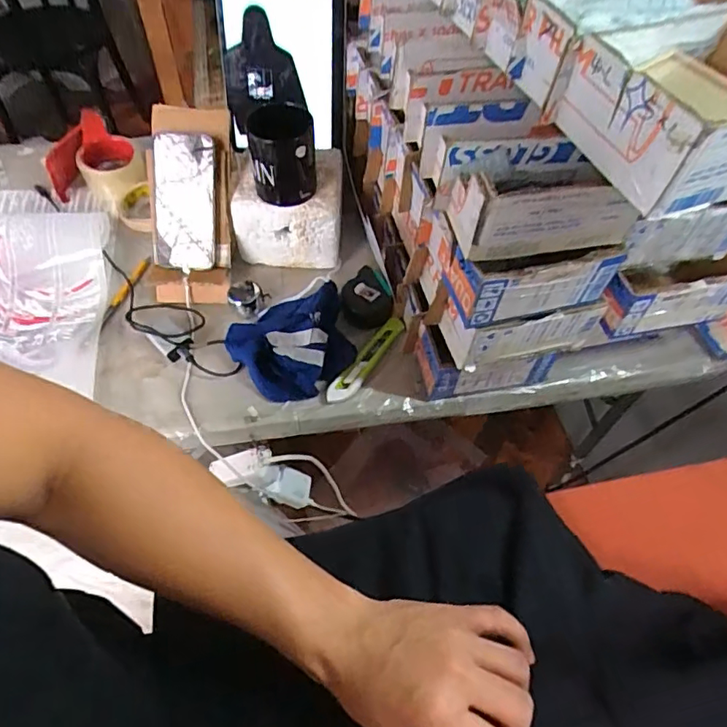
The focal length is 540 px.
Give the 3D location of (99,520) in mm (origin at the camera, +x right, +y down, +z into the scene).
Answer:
(-152, 90, 308)

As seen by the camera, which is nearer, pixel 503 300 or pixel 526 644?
pixel 526 644

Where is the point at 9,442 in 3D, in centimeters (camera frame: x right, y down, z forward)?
(-17.2, 3.8, 25.9)

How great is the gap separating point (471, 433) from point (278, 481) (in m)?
0.88

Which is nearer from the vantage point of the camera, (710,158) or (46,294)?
(710,158)

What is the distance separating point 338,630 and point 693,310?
0.54m

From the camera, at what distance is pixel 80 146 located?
0.89 m

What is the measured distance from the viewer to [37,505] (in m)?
0.30

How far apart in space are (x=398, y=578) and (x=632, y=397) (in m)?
0.78

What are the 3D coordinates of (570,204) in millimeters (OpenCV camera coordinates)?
(168, -129, 434)

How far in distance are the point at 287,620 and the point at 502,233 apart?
0.33 metres

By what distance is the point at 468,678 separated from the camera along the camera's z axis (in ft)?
1.03

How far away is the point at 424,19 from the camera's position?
0.60 m

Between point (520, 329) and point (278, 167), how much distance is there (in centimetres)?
36.3

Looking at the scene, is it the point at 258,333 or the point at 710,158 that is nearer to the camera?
the point at 710,158

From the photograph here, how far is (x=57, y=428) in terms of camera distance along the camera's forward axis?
28.7 cm

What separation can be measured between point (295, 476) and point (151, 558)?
1.564 feet

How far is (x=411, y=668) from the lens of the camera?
316 millimetres

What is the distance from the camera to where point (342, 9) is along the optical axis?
0.75 meters

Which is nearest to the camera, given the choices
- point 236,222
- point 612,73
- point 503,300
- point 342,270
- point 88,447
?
point 88,447

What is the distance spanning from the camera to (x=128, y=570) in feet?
1.08

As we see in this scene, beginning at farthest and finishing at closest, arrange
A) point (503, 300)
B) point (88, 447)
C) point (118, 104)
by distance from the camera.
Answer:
point (118, 104) → point (503, 300) → point (88, 447)

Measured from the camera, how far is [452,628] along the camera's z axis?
0.34 m
